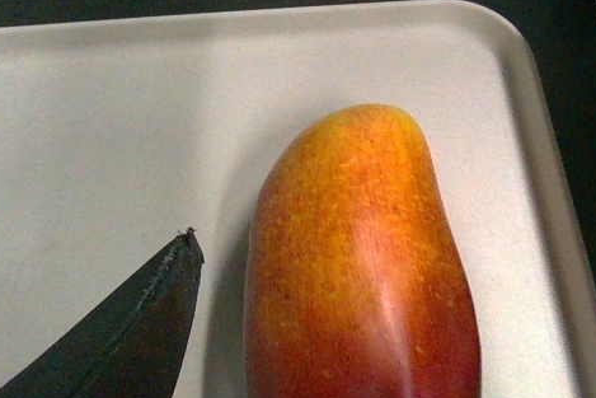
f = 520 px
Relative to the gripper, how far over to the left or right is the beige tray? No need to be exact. 12 centimeters to the left
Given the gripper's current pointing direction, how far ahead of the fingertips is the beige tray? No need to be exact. ~9 centimeters
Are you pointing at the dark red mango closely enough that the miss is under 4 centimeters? yes
